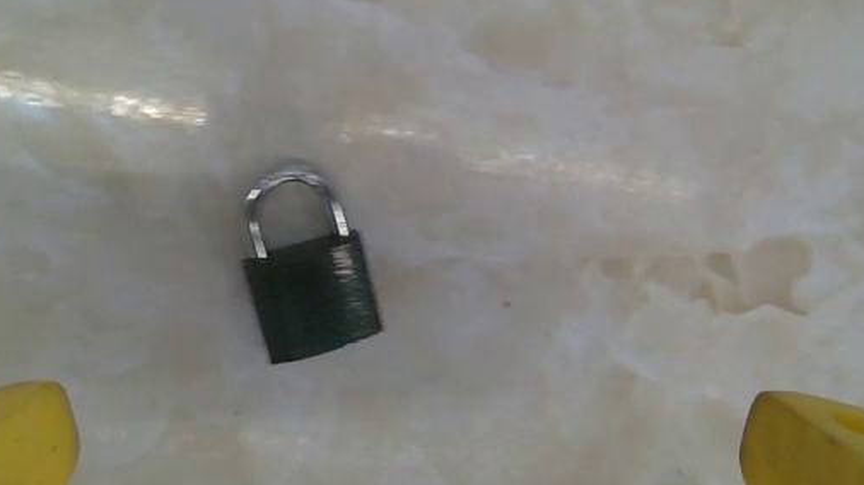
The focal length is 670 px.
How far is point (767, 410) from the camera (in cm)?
8.9
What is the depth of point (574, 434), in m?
0.212
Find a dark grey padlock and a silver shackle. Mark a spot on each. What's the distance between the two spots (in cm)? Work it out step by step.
Dark grey padlock: at (309, 287), depth ≈ 17.4 cm
Silver shackle: at (296, 171), depth ≈ 17.9 cm
Difference across the image ≈ 3.0 cm
Depth difference = 17.9 - 17.4 = 0.5 cm
Distance = √(difference across the image² + depth difference²) = √(3.0² + 0.5²) = 3.0 cm
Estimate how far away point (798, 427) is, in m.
0.082
